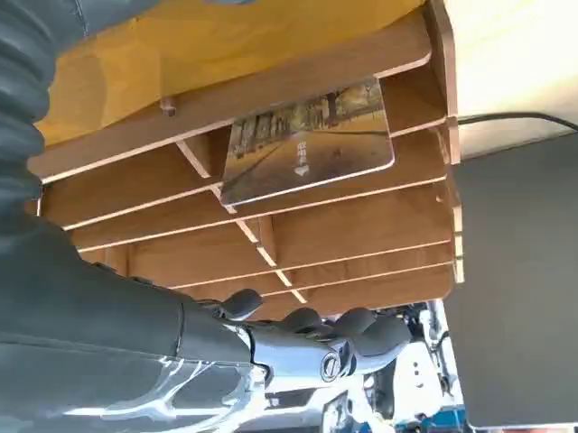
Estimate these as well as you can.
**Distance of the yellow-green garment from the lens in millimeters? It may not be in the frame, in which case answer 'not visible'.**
not visible

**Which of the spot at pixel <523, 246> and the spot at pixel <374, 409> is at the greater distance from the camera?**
The spot at pixel <374, 409>

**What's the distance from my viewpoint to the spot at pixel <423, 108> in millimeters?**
149 mm

